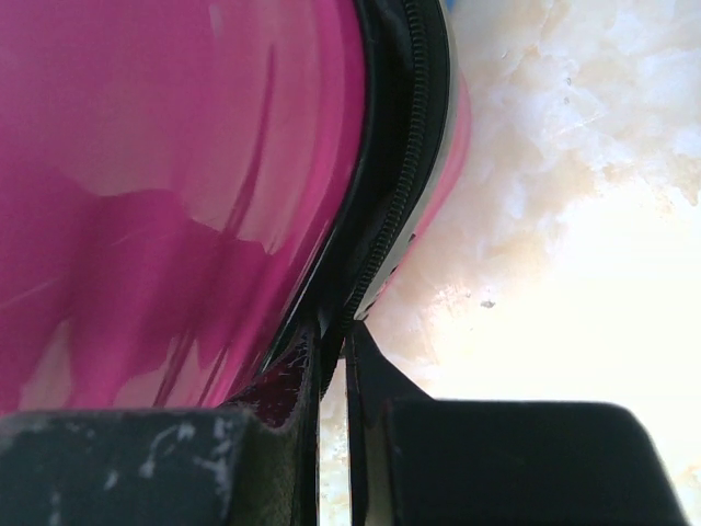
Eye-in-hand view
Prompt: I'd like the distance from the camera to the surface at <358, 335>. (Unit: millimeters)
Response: 125 millimeters, roughly.

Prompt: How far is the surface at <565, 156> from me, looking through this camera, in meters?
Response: The camera is 0.204 meters from the surface at <565, 156>.

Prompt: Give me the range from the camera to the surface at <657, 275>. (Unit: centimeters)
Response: Roughly 19.8 centimeters.

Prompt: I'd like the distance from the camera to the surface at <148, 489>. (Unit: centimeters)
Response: Depth: 3.0 centimeters.

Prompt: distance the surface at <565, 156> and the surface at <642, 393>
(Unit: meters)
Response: They're about 0.122 meters apart.

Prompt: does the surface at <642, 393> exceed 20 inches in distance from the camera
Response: no

